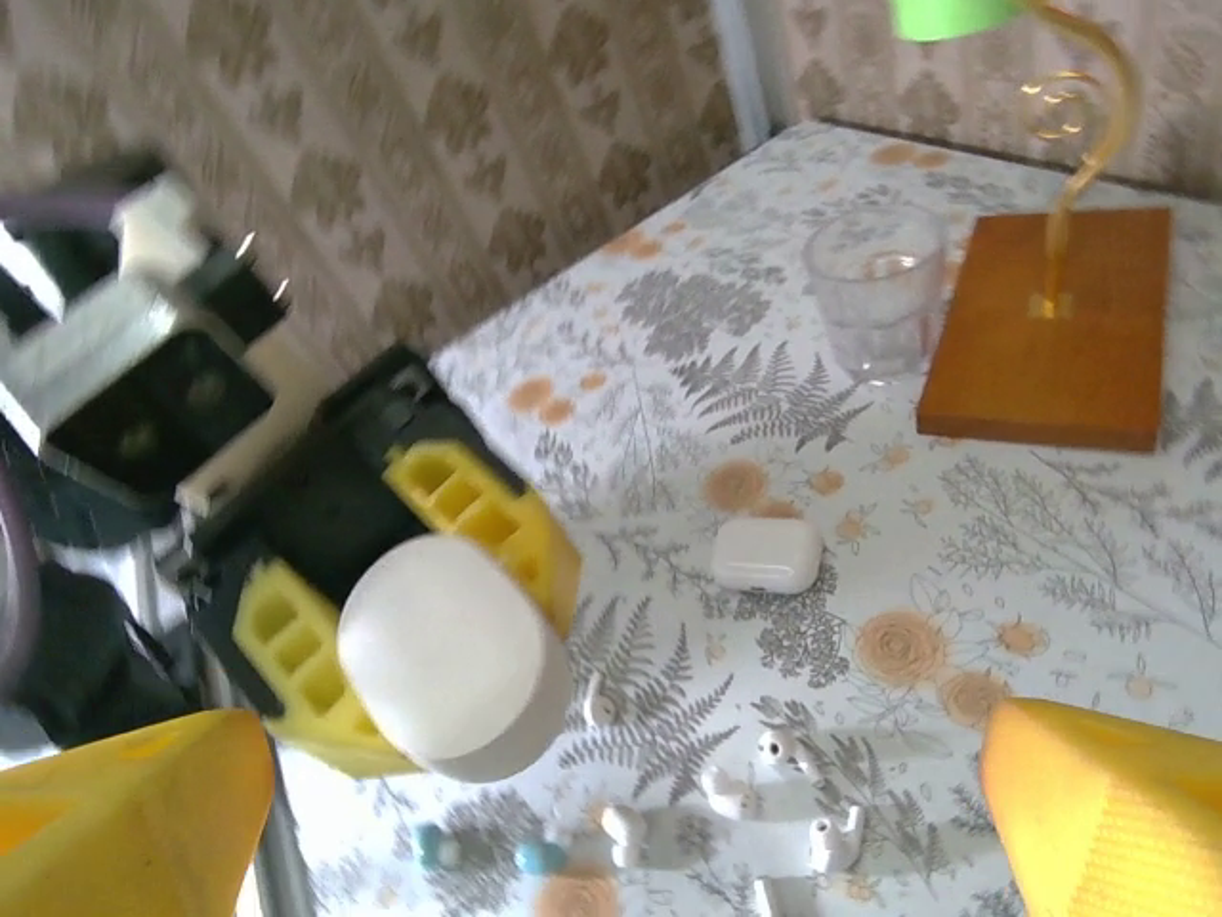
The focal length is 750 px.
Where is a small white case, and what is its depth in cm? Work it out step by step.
Position in the image: (766, 554)
Endpoints: (713, 555), (820, 555)
Span in the image = 820 - 713 = 107 px
Physical span ≈ 5.8 cm
Distance = focal length * physical span / span in the image = 750 * 5.8 / 107 = 40.7 cm
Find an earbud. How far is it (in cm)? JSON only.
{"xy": [600, 711], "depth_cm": 38.8}
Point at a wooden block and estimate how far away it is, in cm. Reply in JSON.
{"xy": [1016, 377], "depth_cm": 43.5}
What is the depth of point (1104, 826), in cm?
7.2
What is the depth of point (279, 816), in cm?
41.8
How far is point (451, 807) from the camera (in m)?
0.39
